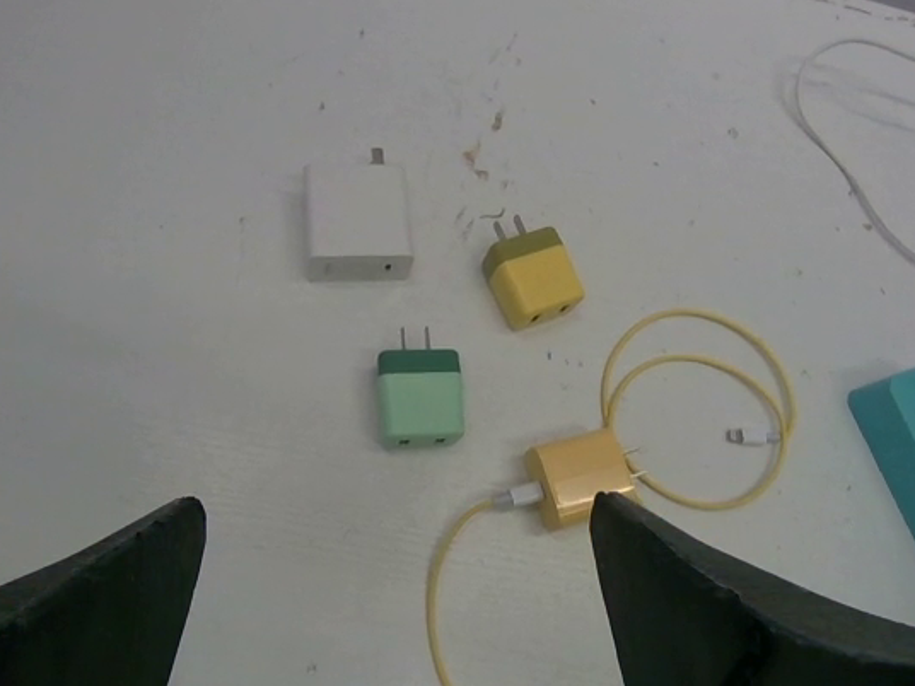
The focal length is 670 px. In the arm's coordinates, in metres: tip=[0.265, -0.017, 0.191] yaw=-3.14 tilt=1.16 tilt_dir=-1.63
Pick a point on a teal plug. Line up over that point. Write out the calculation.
Teal plug: pixel (419, 381)
Going straight down, the gripper lands at: (360, 561)
Offset right in the image ≈ 0.024 m
Offset up in the image ≈ 0.083 m
Image right, in the arm's axes = (cos(yaw), sin(yaw)) = (cos(-3.14), sin(-3.14)) = (-1.000, -0.002)
Image up, in the arm's axes = (-sin(yaw), cos(yaw)) = (0.002, -1.000)
Move = offset right × image right + offset up × image up = 0.024 × (-1.000, -0.002) + 0.083 × (0.002, -1.000) = (-0.024, -0.083) m
Goal = tip + move = (0.265, -0.017) + (-0.024, -0.083) = (0.241, -0.100) m
Length of the move = √((-0.024)² + (-0.083)²) = 0.086 m
Lined up already (within 0.02 m)? 0.086 ≥ 0.02, so no
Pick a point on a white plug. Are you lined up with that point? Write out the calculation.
White plug: pixel (359, 214)
Going straight down, the gripper lands at: (360, 561)
Offset right in the image ≈ -0.008 m
Offset up in the image ≈ 0.174 m
Image right, in the arm's axes = (cos(yaw), sin(yaw)) = (cos(-3.14), sin(-3.14)) = (-1.000, -0.002)
Image up, in the arm's axes = (-sin(yaw), cos(yaw)) = (0.002, -1.000)
Move = offset right × image right + offset up × image up = -0.008 × (-1.000, -0.002) + 0.174 × (0.002, -1.000) = (0.008, -0.174) m
Goal = tip + move = (0.265, -0.017) + (0.008, -0.174) = (0.273, -0.191) m
Length of the move = √(0.008² + (-0.174)²) = 0.174 m
Lined up (within 0.02 m)? 0.174 ≥ 0.02, so no
